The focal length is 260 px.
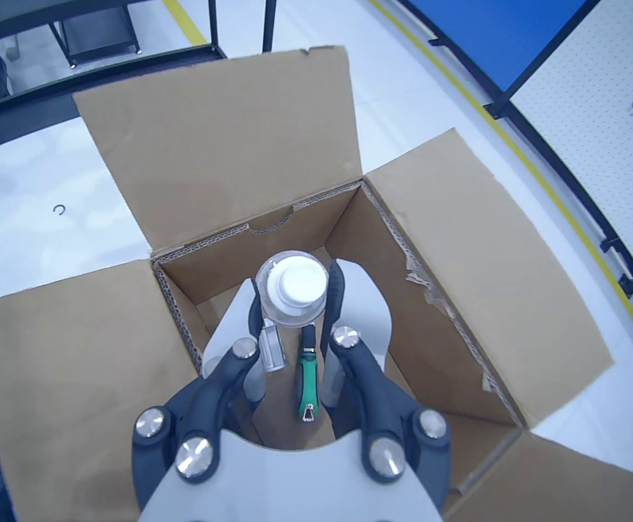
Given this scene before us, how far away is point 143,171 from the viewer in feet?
0.603

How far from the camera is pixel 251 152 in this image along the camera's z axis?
218mm

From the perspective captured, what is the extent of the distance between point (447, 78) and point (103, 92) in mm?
2452

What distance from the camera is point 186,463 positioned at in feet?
0.184

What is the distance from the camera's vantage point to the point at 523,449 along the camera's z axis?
0.742 ft

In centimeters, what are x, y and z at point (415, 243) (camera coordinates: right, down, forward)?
(10.2, -1.5, 27.1)

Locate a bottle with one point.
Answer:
(290, 314)

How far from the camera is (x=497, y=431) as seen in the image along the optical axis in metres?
0.244

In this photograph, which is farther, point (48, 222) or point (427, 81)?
point (427, 81)

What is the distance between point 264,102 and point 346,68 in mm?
90

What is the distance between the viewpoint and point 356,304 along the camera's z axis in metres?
0.100

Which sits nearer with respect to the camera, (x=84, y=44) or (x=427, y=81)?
(x=84, y=44)

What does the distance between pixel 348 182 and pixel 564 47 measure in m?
2.311

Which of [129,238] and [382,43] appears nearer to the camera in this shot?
[129,238]

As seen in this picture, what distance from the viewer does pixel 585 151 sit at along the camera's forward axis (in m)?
1.635

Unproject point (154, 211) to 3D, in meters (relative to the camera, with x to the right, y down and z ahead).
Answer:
(-0.127, -0.037, 0.196)

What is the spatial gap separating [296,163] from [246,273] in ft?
0.546

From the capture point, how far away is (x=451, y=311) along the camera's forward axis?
258 millimetres
